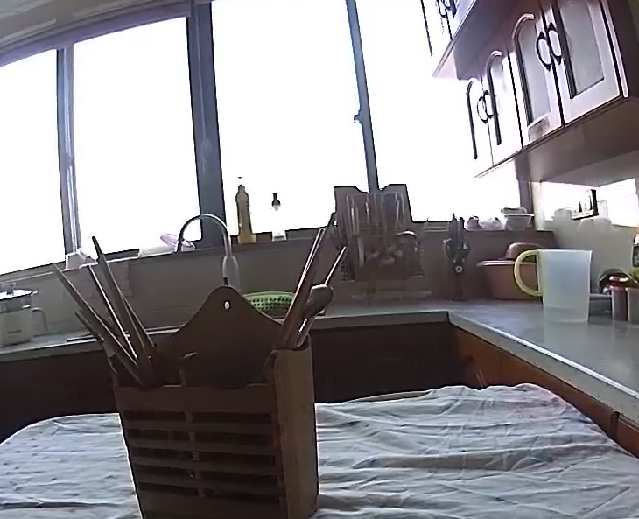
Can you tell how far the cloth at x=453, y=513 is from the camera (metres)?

It's about 0.34 m away.

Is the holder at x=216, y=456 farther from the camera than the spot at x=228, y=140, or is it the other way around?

The spot at x=228, y=140, I'd say.

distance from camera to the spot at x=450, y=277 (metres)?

The depth is 1.75 m.

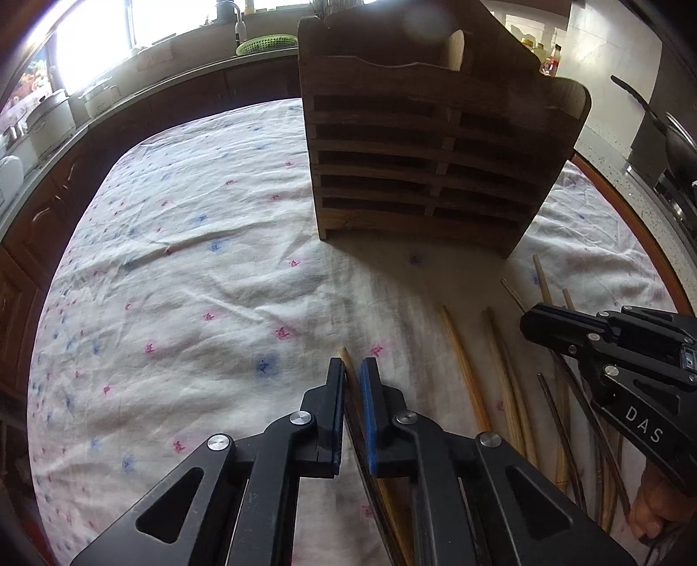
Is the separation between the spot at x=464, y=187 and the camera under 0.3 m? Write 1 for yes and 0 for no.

1

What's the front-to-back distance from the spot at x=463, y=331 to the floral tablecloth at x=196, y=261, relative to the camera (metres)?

Around 0.02 m deeper.

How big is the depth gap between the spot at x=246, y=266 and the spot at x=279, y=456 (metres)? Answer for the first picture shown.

1.56 m.

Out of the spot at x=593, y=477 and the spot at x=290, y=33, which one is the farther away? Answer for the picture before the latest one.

Looks like the spot at x=290, y=33.

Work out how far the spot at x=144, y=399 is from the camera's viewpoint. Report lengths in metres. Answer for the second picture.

0.12 m, roughly.

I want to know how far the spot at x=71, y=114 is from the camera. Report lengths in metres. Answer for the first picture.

Close to 2.06 m.

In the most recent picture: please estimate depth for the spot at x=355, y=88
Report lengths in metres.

Depth: 0.10 m.

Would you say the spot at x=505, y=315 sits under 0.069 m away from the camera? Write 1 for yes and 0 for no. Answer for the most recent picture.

0

